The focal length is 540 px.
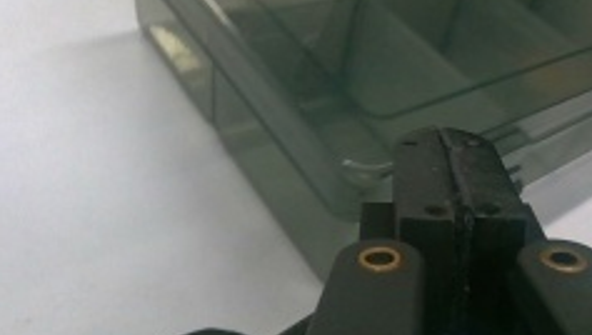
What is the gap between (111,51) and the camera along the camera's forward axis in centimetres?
19.6

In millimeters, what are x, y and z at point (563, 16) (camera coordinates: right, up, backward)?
(105, 60, -200)

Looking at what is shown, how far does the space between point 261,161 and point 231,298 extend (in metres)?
0.04

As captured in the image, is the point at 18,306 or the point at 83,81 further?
the point at 83,81

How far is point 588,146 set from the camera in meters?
0.18

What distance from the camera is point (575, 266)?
68 millimetres

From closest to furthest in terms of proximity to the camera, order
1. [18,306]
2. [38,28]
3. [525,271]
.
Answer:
[525,271] < [18,306] < [38,28]

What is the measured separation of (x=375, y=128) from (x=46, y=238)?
88 mm

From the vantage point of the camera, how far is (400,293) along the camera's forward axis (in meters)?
0.07

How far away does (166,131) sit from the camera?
172mm

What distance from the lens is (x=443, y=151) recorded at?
0.324 ft

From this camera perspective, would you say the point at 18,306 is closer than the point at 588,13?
Yes

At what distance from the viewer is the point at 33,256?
139 mm

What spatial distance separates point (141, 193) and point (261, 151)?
37mm

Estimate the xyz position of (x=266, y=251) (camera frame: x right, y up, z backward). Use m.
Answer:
(-0.007, -0.022, -0.145)

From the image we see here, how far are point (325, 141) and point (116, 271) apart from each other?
0.206 feet

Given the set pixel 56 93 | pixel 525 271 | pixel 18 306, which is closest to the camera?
pixel 525 271

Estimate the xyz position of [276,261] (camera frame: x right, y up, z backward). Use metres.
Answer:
(-0.005, -0.024, -0.143)

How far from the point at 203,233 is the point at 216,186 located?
17 mm

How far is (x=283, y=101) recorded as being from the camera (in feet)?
0.40

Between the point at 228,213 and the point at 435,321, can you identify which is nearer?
the point at 435,321

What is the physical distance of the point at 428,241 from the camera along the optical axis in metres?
0.08

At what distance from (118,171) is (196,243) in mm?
33
